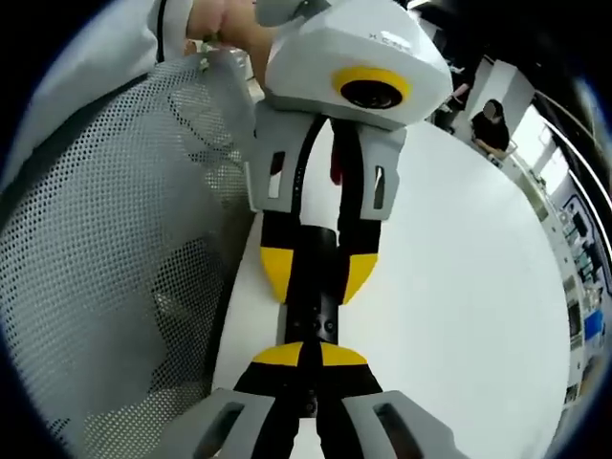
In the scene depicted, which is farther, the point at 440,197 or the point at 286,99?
the point at 440,197

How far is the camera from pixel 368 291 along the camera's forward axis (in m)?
0.17

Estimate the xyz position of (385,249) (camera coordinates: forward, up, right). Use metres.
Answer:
(0.195, -0.005, 0.080)

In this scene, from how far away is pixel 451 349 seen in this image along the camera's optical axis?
0.14 metres

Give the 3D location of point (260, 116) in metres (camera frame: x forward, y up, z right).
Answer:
(0.095, 0.073, -0.027)

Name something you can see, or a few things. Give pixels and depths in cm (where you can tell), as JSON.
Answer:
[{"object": "remote", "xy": [311, 311], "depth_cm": 14.0}, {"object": "person", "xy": [492, 124]}]

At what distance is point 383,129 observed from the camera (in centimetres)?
10.4

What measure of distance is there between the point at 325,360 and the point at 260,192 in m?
0.10

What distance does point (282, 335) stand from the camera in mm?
138

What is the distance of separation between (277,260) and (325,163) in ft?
0.57

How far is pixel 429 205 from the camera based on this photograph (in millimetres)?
252

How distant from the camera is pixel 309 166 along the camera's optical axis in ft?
0.80

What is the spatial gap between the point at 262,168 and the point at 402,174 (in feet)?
0.83

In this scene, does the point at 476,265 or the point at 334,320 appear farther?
the point at 476,265

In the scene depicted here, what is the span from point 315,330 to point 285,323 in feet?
0.08

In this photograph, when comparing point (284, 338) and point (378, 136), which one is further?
point (284, 338)

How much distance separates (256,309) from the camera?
0.15m

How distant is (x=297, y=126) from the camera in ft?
0.33
